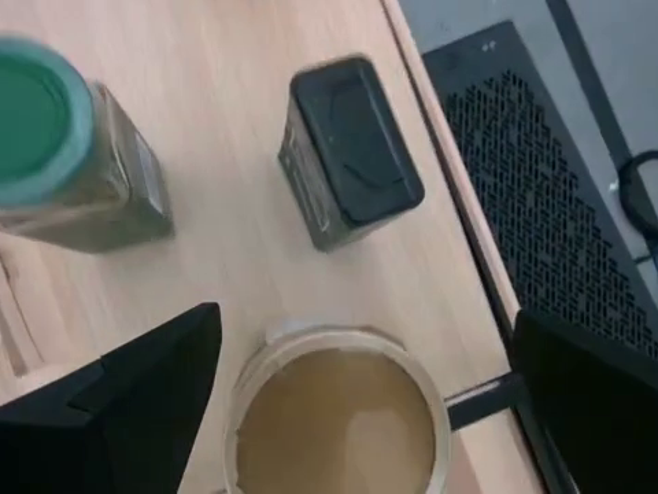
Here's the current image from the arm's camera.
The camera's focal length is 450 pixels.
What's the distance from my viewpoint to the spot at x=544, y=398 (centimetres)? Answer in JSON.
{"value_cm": 9.3}
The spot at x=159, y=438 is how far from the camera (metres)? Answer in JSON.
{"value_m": 0.076}
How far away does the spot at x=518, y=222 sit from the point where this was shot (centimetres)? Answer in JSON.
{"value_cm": 60.4}
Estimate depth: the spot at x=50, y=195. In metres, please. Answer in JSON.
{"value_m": 0.111}
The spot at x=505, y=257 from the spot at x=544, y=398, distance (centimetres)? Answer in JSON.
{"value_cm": 53.8}
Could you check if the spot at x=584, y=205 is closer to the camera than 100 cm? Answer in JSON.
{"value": true}
